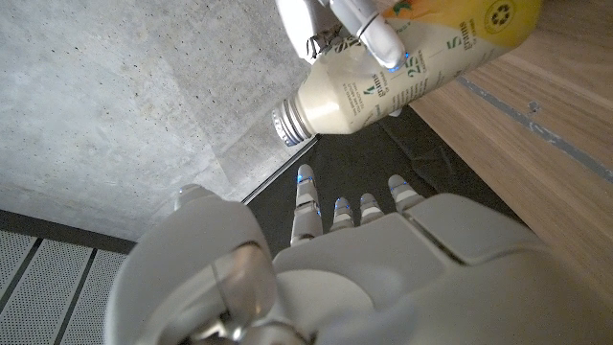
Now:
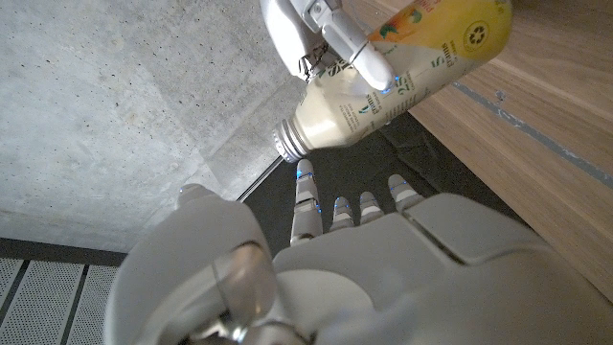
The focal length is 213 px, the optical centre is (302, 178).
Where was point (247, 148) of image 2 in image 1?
[259, 148]
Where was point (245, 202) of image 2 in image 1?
[251, 203]
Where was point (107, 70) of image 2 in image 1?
[130, 60]
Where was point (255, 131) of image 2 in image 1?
[267, 132]
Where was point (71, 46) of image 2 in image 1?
[98, 35]
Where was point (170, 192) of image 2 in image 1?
[179, 185]
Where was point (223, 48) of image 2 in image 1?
[243, 47]
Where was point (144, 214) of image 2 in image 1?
[153, 204]
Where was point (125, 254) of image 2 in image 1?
[132, 243]
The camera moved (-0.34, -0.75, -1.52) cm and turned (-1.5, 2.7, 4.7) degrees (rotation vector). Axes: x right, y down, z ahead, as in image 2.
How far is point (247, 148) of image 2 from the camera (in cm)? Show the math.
Match in image 1: (259, 148)
Lens distortion: small
Without the rotation = (259, 148) rotated by (1.5, -2.7, -4.7) degrees = (246, 146)
Shift in y = 146 - 148 = -2 px, too small to triangulate
Estimated depth ≈ 100.2 cm
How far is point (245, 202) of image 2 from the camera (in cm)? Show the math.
Match in image 1: (251, 203)
Lens distortion: small
Without the rotation = (251, 203) rotated by (1.5, -2.7, -4.7) degrees = (242, 202)
Shift in x = 242 - 245 = -3 px, too small to triangulate
Estimated depth ≈ 106.6 cm
